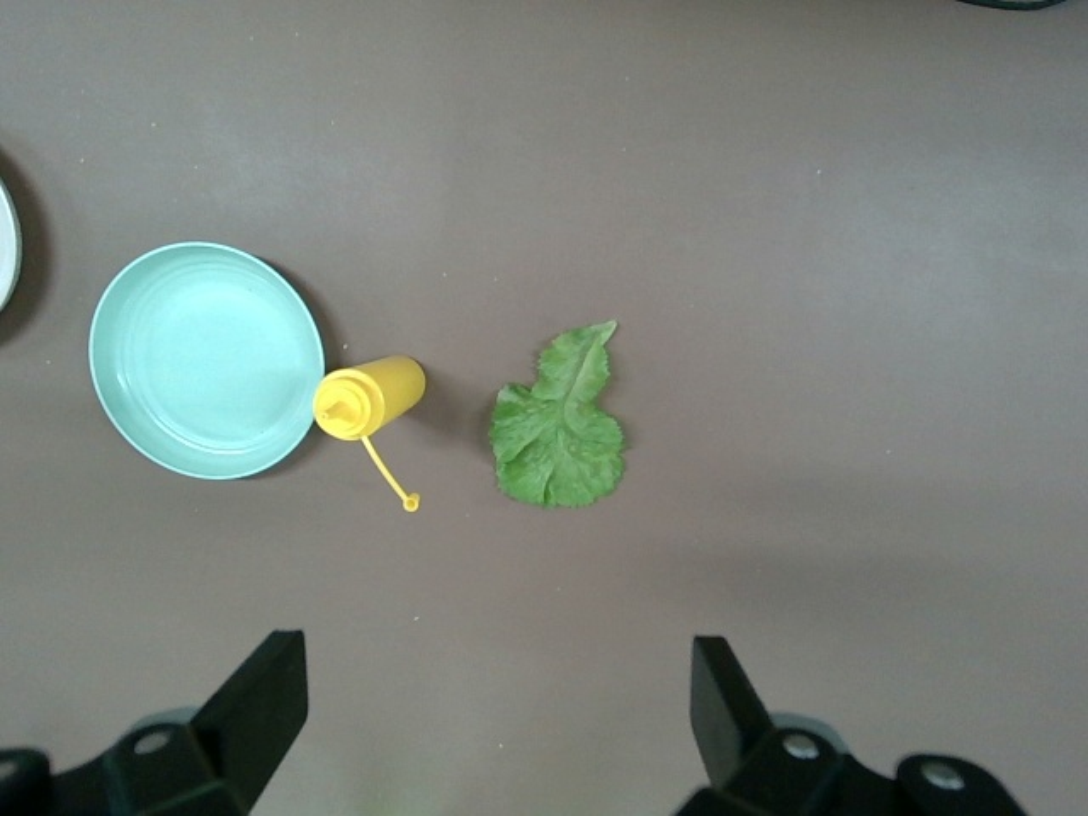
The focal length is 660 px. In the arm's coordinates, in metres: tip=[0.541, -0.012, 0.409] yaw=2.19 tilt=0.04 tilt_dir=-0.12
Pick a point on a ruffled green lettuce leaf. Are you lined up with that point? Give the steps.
Ruffled green lettuce leaf: pixel (560, 424)
Going straight down, the gripper lands at: (544, 411)
Offset right in the image ≈ 0.013 m
Offset up in the image ≈ -0.011 m
Image right, in the arm's axes = (cos(yaw), sin(yaw)) = (cos(2.19), sin(2.19)) = (-0.580, 0.814)
Image up, in the arm's axes = (-sin(yaw), cos(yaw)) = (-0.814, -0.580)
Move = offset right × image right + offset up × image up = 0.013 × (-0.580, 0.814) + (-0.011) × (-0.814, -0.580) = (0.001, 0.017) m
New position = tip + move = (0.541, -0.012) + (0.001, 0.017) = (0.542, 0.005) m
Length of the move = √(0.001² + 0.017²) = 0.017 m
Lined up (within 0.02 m)? 0.017 < 0.02, so yes
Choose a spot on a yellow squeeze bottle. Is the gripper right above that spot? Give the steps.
Yellow squeeze bottle: pixel (373, 398)
Going straight down, the gripper lands at: (544, 411)
Offset right in the image ≈ -0.107 m
Offset up in the image ≈ 0.029 m
Image right, in the arm's axes = (cos(yaw), sin(yaw)) = (cos(2.19), sin(2.19)) = (-0.580, 0.814)
Image up, in the arm's axes = (-sin(yaw), cos(yaw)) = (-0.814, -0.580)
Move = offset right × image right + offset up × image up = -0.107 × (-0.580, 0.814) + 0.029 × (-0.814, -0.580) = (0.038, -0.104) m
New position = tip + move = (0.541, -0.012) + (0.038, -0.104) = (0.579, -0.116) m
Length of the move = √(0.038² + (-0.104)²) = 0.111 m
Lined up (within 0.02 m)? 0.111 ≥ 0.02, so no
